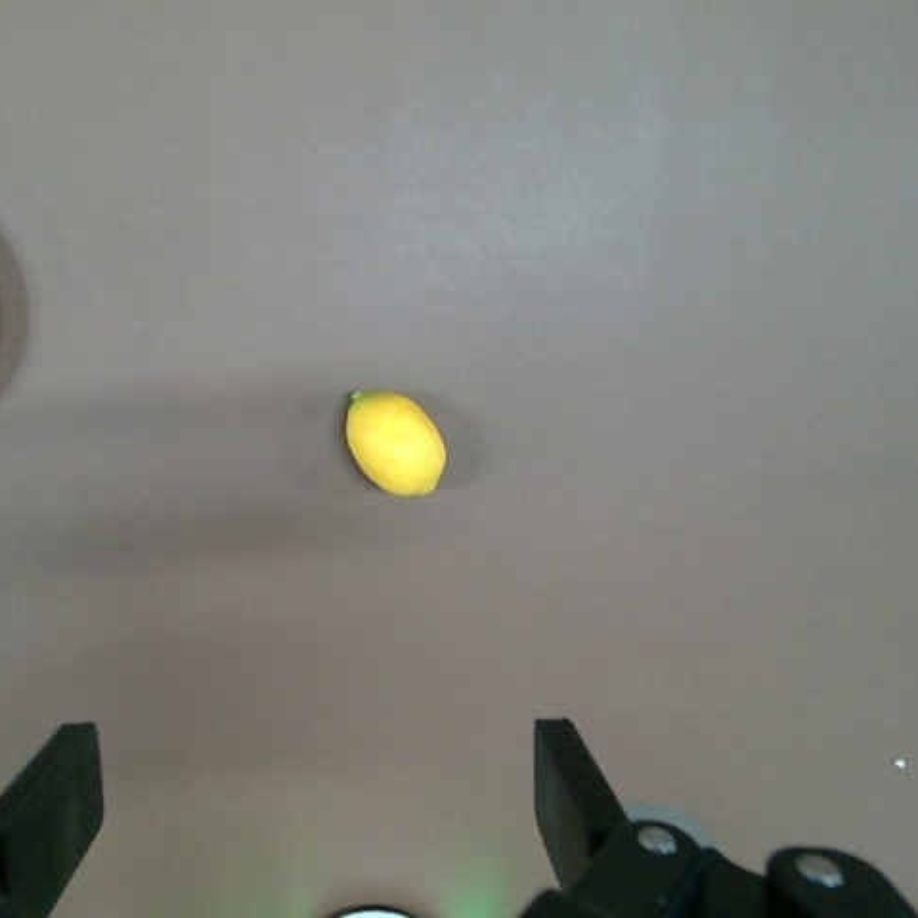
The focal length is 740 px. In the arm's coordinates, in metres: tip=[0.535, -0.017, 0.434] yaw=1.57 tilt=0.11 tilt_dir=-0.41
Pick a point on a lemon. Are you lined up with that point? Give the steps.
Lemon: pixel (394, 440)
Spot straight below the gripper: (369, 433)
Offset right in the picture ~ 0.017 m
Offset up in the picture ~ -0.005 m
Picture right, in the arm's axes = (cos(yaw), sin(yaw)) = (cos(1.57), sin(1.57)) = (0.001, 1.000)
Picture up, in the arm's axes = (-sin(yaw), cos(yaw)) = (-1.000, 0.001)
Move = offset right * picture right + offset up * picture up = 0.017 * (0.001, 1.000) + (-0.005) * (-1.000, 0.001) = (0.005, 0.017) m
New position = tip + move = (0.535, -0.017) + (0.005, 0.017) = (0.540, 0.000) m
Distance to move = sqrt(0.005**2 + 0.017**2) = 0.018 m
Lined up (within 0.02 m)? 0.018 < 0.02, so yes
